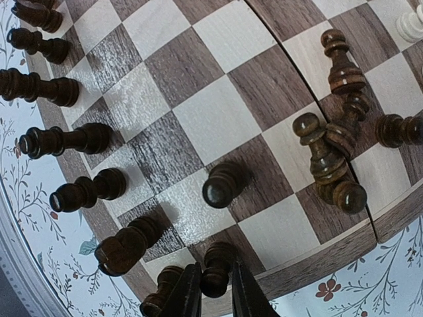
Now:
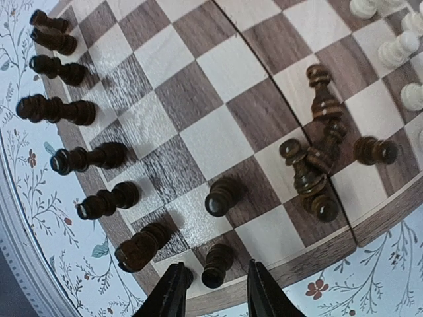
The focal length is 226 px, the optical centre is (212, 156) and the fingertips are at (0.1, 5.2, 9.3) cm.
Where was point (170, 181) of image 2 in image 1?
[161, 167]
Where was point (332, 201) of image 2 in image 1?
[359, 187]
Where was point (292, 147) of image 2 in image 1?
[309, 122]
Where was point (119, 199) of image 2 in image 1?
[102, 188]
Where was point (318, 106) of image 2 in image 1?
[337, 75]
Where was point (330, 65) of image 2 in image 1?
[346, 33]
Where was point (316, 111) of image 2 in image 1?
[335, 82]
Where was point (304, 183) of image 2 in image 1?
[323, 166]
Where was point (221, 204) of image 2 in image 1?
[223, 192]
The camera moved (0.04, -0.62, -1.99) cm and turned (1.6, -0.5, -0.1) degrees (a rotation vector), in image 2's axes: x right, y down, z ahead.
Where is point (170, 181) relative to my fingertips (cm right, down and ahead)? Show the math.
In image 1: (161, 167)
Lens distortion: small
Corrected for the turn = (161, 167) rotated by (-1.6, 0.5, 0.1) degrees = (163, 173)
Disparity in y = 173 - 181 = -8 px, too small to triangulate
Depth ≈ 12.6 cm
Right of the camera = (x - centre x) * depth / focal length = (170 - 212) * 12.6 / 226 = -2.3 cm
Down from the camera = (y - centre y) * depth / focal length = (181 - 156) * 12.6 / 226 = 1.4 cm
From the fingertips = (right, down, depth) - fingertips = (-2.3, 1.4, 12.6) - (0.1, 5.2, 9.3) = (-2.4, -3.8, 3.3) cm
Is that point where the fingertips would close? no
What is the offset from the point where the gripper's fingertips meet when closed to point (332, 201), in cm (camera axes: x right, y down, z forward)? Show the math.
In image 1: (359, 187)
Lens distortion: too large to triangulate
Depth ≈ 8.5 cm
Right of the camera ≈ 5.1 cm
Down from the camera ≈ 1.9 cm
From the fingertips = (right, down, depth) - fingertips = (5.1, 1.9, 8.5) - (0.1, 5.2, 9.3) = (5.0, -3.3, -0.8) cm
Is that point where the fingertips would close? no
